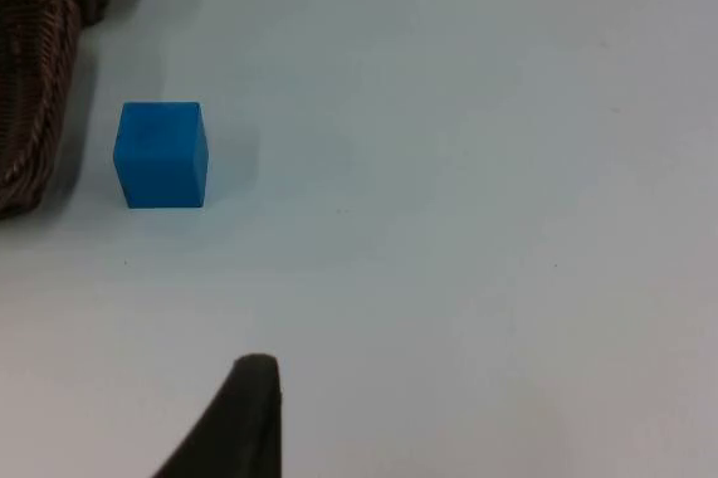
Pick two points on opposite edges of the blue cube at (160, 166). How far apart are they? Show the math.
Physical size ≈ 6.8 cm
Opposite edges: (160, 102), (160, 208)
Apparent size = 208 − 102 = 106 px
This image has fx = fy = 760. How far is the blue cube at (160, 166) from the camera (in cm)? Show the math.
Distance from the camera = focal length × physical size ÷ apparent size = 760 × 6.8 ÷ 106 = 48.8 cm
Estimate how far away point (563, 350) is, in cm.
43.2
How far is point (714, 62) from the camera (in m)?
0.587
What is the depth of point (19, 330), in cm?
44.4
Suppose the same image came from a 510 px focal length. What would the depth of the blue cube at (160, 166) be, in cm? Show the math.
Distance from the camera = focal length × physical size ÷ apparent size = 510 × 6.8 ÷ 106 = 32.7 cm
